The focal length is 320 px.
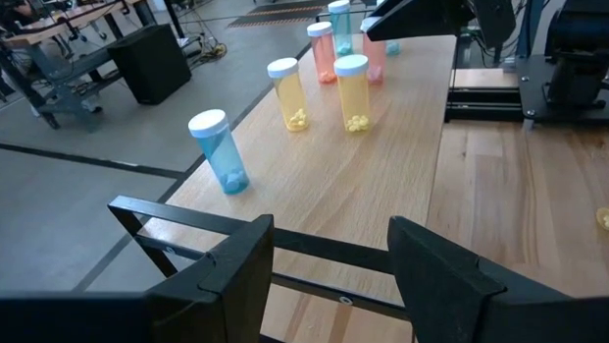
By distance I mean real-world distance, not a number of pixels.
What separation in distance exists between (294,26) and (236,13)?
131.9 centimetres

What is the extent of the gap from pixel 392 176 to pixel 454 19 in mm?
156

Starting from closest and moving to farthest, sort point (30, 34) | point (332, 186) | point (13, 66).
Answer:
1. point (332, 186)
2. point (30, 34)
3. point (13, 66)

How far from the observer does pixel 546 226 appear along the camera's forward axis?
0.323 m

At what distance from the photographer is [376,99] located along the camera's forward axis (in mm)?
310

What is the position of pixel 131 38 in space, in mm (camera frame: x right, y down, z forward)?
(-1453, -1115, 2682)

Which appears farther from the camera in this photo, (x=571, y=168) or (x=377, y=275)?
(x=571, y=168)

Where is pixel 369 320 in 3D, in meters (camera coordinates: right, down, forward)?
(0.059, 0.137, 0.288)

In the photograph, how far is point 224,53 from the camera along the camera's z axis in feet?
11.779

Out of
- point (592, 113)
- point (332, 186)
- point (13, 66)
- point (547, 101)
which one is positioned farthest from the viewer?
point (13, 66)

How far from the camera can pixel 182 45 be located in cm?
359.7

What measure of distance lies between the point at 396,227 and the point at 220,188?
181mm

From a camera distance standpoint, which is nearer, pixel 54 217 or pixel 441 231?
pixel 441 231

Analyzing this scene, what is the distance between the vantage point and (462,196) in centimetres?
37.7

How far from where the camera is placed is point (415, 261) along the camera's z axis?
0.277 ft

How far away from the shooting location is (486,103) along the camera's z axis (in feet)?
1.598

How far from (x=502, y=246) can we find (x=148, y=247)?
0.329 meters

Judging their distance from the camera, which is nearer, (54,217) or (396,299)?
(396,299)

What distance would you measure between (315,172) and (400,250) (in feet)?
0.502

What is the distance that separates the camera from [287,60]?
0.271 meters

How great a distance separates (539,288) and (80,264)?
191.8 centimetres

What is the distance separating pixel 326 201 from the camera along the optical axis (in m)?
0.217

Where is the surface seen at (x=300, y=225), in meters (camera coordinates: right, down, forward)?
(-0.002, 0.035, 0.206)
